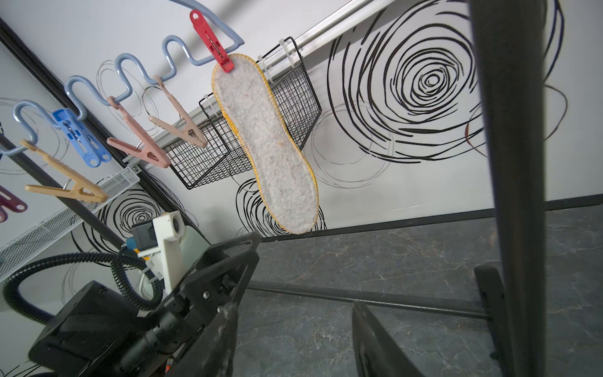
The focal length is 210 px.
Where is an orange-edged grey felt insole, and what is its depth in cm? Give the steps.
Position in the image: (243, 95)
Endpoints: (247, 154), (288, 133)
Apparent span = √((288 − 247)² + (154 − 133)²) = 46 px
Physical span ≈ 5.6 cm
Depth = focal length × physical span / apparent span = 210 × 5.6 / 46 = 25.6 cm
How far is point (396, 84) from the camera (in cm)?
37.7
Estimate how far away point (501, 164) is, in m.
0.089
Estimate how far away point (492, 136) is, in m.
0.085
